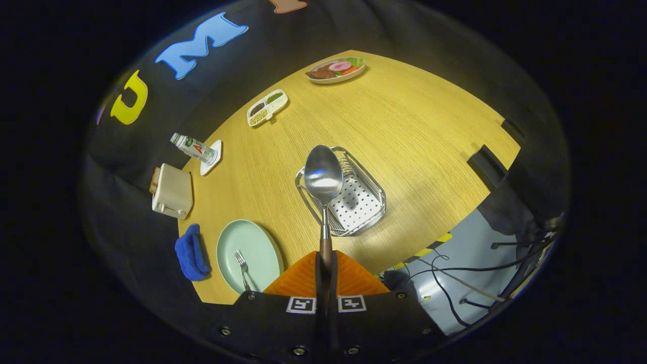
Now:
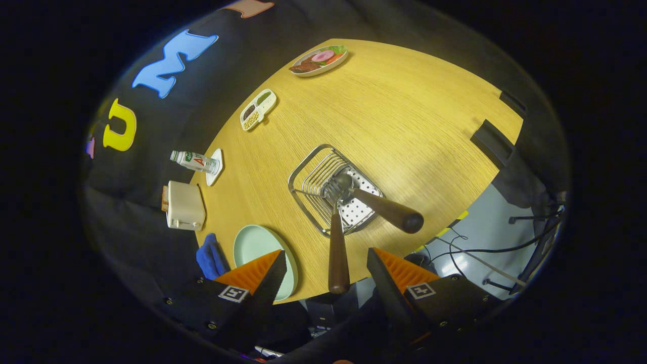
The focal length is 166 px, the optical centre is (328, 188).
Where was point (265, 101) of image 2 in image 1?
[275, 101]
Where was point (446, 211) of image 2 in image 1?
[437, 224]
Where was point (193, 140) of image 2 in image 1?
[196, 127]
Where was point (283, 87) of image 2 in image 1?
[295, 90]
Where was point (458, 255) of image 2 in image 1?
[439, 273]
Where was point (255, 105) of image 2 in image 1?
[264, 103]
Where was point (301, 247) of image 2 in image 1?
[291, 248]
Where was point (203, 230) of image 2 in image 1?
[187, 220]
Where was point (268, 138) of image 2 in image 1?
[272, 137]
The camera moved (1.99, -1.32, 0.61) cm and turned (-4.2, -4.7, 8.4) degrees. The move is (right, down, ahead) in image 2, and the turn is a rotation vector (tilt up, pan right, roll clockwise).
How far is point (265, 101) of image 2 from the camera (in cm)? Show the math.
Same point in image 1: (275, 101)
Lens distortion: too large to triangulate
Depth ≈ 45.0 cm
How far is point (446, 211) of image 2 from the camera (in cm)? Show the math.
Same point in image 1: (437, 224)
Lens distortion: too large to triangulate
Depth ≈ 16.8 cm
